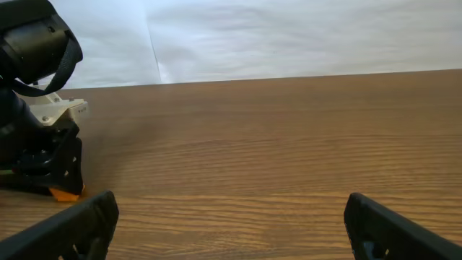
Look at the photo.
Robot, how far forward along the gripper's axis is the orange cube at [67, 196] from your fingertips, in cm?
Around 16.2 cm.
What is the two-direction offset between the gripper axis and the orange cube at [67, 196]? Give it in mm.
224 mm to the left / 153 mm down.
